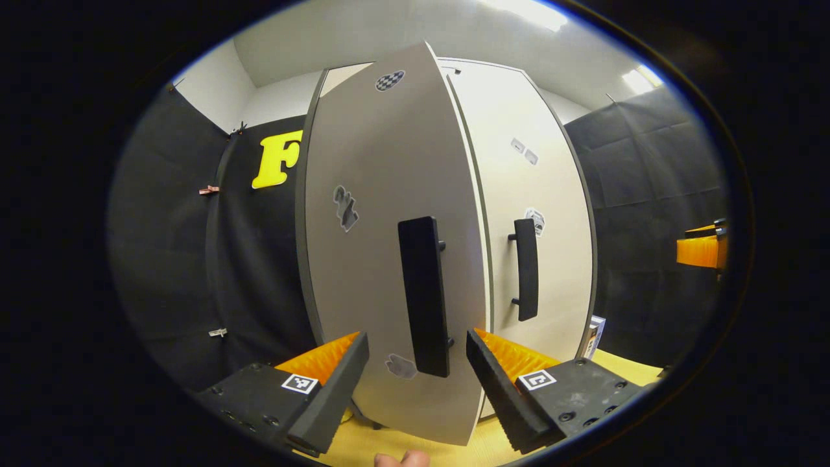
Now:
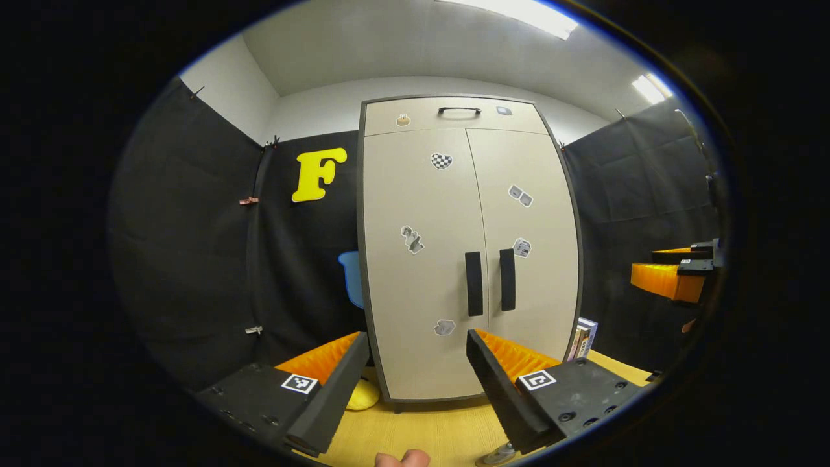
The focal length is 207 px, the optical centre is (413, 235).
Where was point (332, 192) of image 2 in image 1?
[294, 176]
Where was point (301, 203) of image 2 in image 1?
[261, 190]
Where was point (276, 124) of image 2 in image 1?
[248, 114]
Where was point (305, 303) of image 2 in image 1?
[268, 304]
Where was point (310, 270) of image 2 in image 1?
[271, 265]
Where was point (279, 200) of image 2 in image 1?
[240, 188]
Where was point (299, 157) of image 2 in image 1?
[263, 141]
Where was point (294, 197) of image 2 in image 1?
[254, 183]
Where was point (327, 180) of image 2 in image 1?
[289, 163]
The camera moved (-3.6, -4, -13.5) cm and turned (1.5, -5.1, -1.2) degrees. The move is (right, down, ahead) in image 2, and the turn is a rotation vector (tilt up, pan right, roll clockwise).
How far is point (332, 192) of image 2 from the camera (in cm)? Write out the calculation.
Match in image 1: (294, 176)
Lens distortion: too large to triangulate
Depth by eye ≈ 93.2 cm
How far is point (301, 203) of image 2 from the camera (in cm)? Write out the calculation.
Match in image 1: (261, 190)
Lens distortion: too large to triangulate
Depth by eye ≈ 90.5 cm
